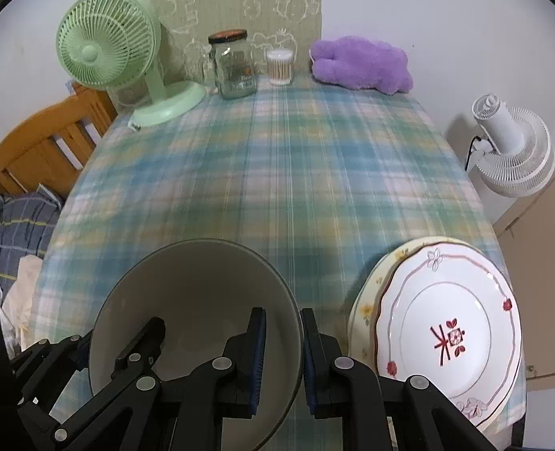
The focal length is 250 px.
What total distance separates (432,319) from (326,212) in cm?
16.8

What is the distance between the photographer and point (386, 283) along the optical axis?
0.19 m

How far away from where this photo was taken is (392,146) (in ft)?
1.16

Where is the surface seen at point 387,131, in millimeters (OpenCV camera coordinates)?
(188, -168, 377)

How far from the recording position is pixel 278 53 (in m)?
0.42

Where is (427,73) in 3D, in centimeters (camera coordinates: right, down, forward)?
(38.7, -41.9, 47.3)

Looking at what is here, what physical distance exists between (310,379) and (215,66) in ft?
1.62

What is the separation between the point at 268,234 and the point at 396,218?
15.7 cm

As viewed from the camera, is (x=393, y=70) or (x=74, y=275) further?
(x=393, y=70)

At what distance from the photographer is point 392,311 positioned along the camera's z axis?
17.3cm

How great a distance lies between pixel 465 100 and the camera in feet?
1.68

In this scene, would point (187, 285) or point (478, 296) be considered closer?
point (187, 285)

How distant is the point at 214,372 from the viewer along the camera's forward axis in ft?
0.22

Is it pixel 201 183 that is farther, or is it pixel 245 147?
pixel 245 147

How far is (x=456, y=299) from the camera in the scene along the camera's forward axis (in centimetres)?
19.2

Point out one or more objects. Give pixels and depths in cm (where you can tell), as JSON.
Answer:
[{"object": "white fan", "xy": [511, 147]}, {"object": "green fan", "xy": [110, 47]}, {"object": "small tub", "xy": [280, 67], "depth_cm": 44.0}, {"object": "jar", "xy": [234, 67], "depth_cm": 38.9}, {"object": "purple plush", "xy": [360, 65], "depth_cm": 41.4}]

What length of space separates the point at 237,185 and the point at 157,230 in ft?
0.39

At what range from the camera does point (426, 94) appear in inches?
21.00
